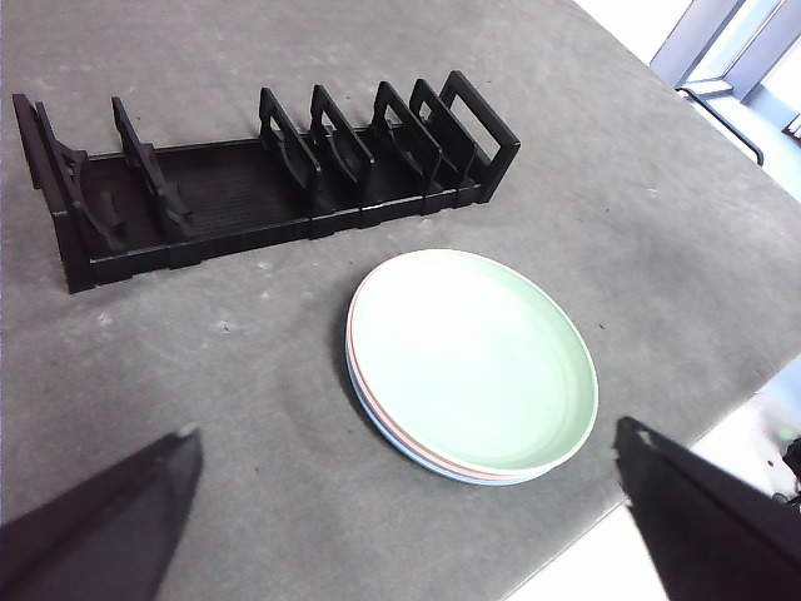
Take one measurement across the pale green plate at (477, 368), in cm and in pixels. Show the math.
Physical size ≈ 20.5 cm
Edge pixels: (355, 295), (589, 428)
Apparent size = sqrt((589 - 355)^2 + (428 - 295)^2) = 269 px
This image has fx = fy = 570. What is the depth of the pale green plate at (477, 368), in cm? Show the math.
Depth = focal length * physical size / apparent size = 570 * 20.5 / 269 = 43.4 cm
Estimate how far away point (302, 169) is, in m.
0.502
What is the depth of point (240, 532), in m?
0.343
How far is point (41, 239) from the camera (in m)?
0.419
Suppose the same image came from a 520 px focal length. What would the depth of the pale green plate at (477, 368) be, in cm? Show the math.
Depth = focal length * physical size / apparent size = 520 * 20.5 / 269 = 39.6 cm
